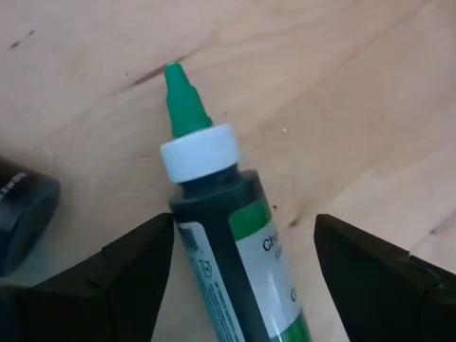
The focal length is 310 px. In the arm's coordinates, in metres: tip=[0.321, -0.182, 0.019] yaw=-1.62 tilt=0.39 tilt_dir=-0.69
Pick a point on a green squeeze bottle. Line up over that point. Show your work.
Green squeeze bottle: at (227, 229)
Going straight down, the gripper lands at: (243, 227)
Offset right in the image ~ -0.008 m
Offset up in the image ~ 0.002 m
Image right, in the arm's axes = (cos(yaw), sin(yaw)) = (cos(-1.62), sin(-1.62)) = (-0.049, -0.999)
Image up, in the arm's axes = (-sin(yaw), cos(yaw)) = (0.999, -0.049)
Move = offset right * image right + offset up * image up = -0.008 * (-0.049, -0.999) + 0.002 * (0.999, -0.049) = (0.002, 0.008) m
Goal = tip + move = (0.321, -0.182) + (0.002, 0.008) = (0.323, -0.174) m
Distance to move = sqrt(0.002**2 + 0.008**2) = 0.008 m
Already lined up (within 0.02 m)? 0.008 < 0.02, so yes
